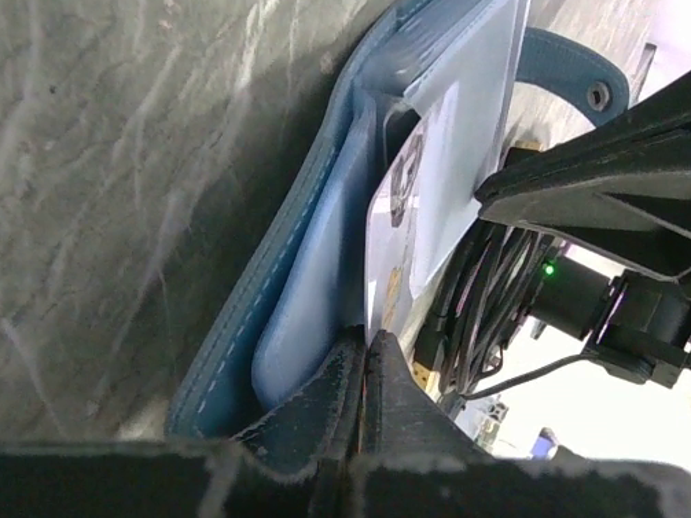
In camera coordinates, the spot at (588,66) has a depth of one hundred eighty-five millimetres.
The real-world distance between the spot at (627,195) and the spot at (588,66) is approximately forty-three millimetres.
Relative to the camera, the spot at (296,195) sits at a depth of one hundred eight millimetres.
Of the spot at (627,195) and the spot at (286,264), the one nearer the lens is the spot at (286,264).
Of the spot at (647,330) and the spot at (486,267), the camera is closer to the spot at (486,267).
